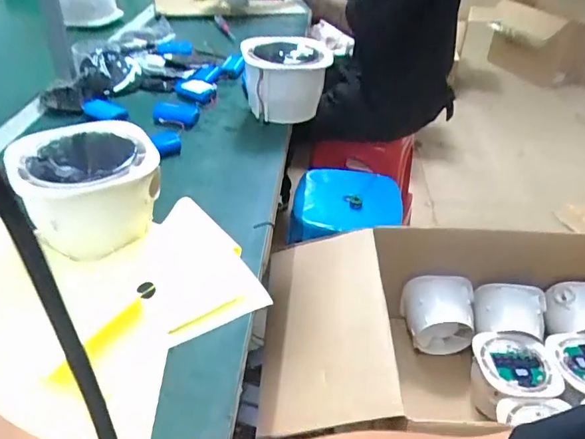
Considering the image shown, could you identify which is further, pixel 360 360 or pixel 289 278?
pixel 289 278

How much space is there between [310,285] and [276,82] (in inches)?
12.43

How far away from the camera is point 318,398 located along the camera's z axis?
678 millimetres

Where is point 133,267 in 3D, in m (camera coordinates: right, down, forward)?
(-0.179, 0.053, 0.560)

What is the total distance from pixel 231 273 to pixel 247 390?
7.08 inches

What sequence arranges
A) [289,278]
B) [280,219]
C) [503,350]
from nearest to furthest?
1. [289,278]
2. [503,350]
3. [280,219]

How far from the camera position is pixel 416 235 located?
913 millimetres

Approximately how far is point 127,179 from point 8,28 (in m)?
0.528

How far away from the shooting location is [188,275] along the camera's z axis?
539 millimetres

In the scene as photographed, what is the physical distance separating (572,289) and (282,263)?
0.593m

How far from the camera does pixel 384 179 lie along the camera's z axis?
1.372 metres

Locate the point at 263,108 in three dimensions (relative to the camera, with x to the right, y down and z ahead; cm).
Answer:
(-4.5, -17.5, 77.5)

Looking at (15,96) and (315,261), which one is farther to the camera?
(15,96)

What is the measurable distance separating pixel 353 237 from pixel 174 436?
533 millimetres

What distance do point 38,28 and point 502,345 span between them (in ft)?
3.154

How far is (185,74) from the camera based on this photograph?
2.870ft

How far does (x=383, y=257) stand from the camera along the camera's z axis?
0.931 metres

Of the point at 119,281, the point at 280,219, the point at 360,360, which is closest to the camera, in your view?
the point at 119,281

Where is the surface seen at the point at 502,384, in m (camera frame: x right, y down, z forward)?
(0.357, 0.279, 0.824)

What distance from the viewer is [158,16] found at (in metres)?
1.057

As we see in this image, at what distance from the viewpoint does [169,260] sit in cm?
55.6

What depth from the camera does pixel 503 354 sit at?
0.887 m

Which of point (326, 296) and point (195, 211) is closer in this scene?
point (195, 211)
